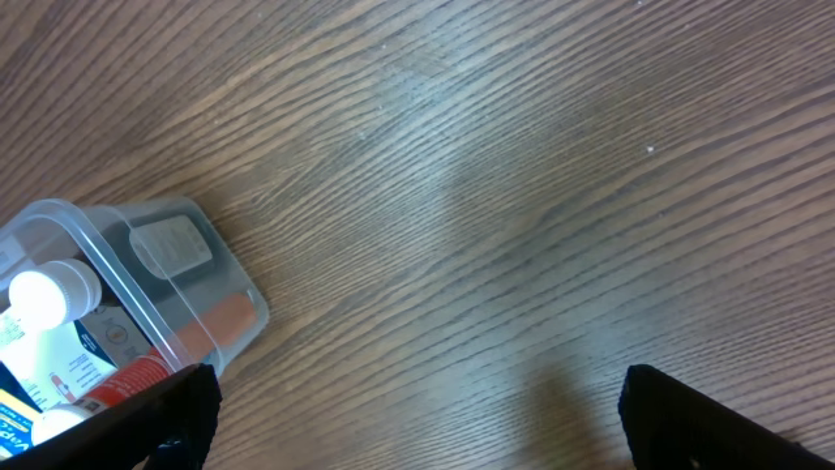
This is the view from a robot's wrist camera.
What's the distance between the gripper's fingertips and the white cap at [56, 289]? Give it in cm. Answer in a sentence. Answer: Measured from the fingertips, the white cap at [56, 289] is 19.2 centimeters away.
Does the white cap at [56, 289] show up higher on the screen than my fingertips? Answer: Yes.
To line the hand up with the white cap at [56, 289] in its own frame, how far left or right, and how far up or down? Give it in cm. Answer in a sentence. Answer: To line the gripper up with the white cap at [56, 289] in its own frame, it should move 16.5 centimeters left and 3.3 centimeters down.
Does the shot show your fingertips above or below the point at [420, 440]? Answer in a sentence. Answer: The fingertips appear above the point at [420, 440] in the shot.
